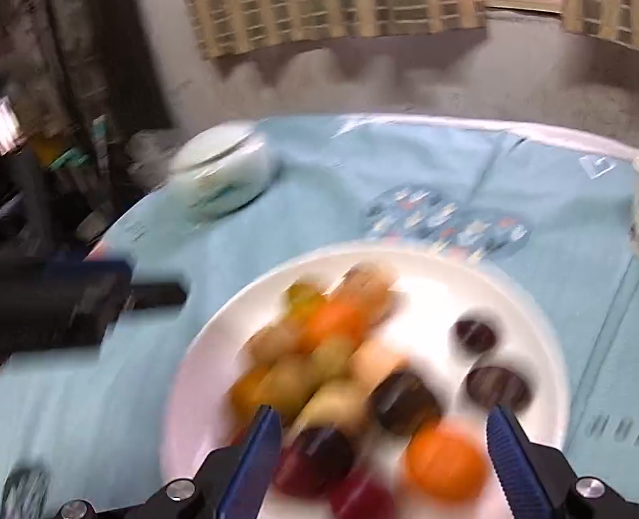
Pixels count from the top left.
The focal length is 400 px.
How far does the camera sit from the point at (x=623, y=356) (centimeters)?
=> Roughly 20.5 cm.
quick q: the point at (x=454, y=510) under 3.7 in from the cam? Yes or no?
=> No
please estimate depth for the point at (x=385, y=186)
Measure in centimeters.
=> The camera is 43.0 cm from the point at (x=385, y=186).
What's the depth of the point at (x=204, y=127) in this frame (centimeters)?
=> Estimated at 149.9 cm.
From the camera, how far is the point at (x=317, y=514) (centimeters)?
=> The camera is 18.9 cm from the point at (x=317, y=514).
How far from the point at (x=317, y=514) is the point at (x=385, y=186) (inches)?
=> My estimate is 13.3 in.
